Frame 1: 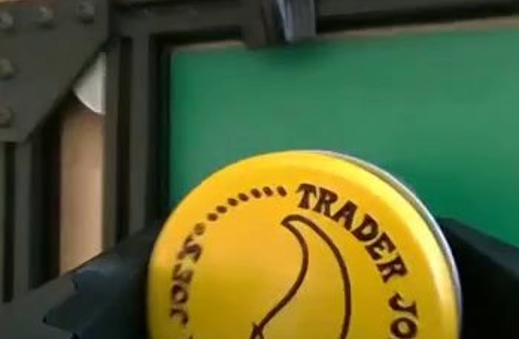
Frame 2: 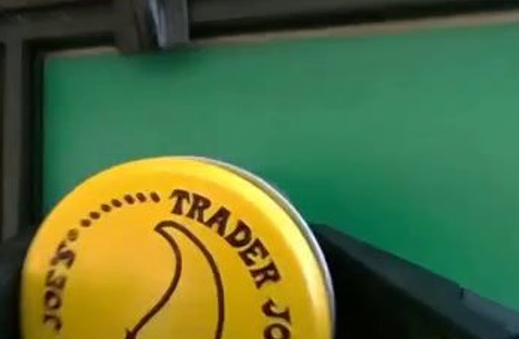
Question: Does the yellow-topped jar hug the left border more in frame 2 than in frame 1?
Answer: yes

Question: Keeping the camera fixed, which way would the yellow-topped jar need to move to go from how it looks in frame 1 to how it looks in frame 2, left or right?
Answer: left

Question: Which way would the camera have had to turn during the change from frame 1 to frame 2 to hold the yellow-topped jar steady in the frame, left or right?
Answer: left

